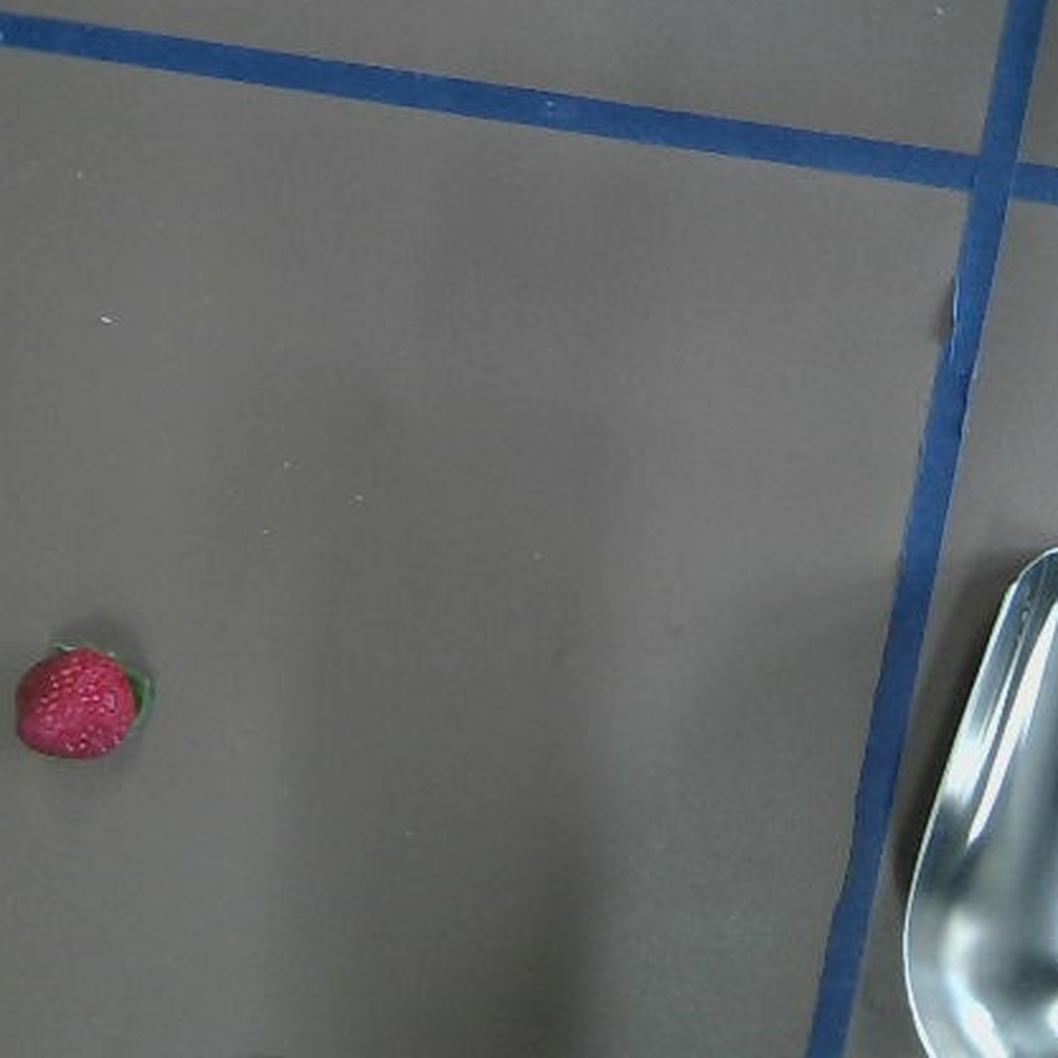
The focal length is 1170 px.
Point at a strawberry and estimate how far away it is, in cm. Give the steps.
Position in the image: (82, 701)
Edges: (26, 674), (126, 735)
Size in pixels = √((126 - 26)² + (735 - 674)²) = 117 px
Real size ≈ 3.2 cm
Distance = focal length × real size / size in pixels = 1170 × 3.2 / 117 = 32.0 cm
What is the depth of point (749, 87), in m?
0.319
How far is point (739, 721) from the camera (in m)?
0.325
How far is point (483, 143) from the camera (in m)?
0.327
